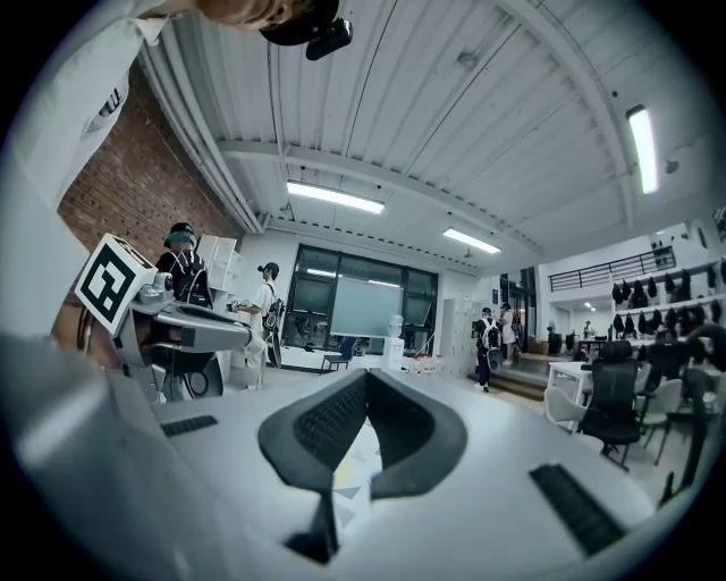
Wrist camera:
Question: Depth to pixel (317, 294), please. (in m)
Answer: 3.60 metres

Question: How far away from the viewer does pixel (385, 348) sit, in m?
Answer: 3.31 metres

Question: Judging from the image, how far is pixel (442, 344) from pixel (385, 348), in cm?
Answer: 148 centimetres

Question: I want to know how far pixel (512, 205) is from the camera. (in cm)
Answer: 186 centimetres

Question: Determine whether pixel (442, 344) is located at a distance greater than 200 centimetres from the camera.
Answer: yes

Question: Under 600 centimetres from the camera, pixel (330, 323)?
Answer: yes

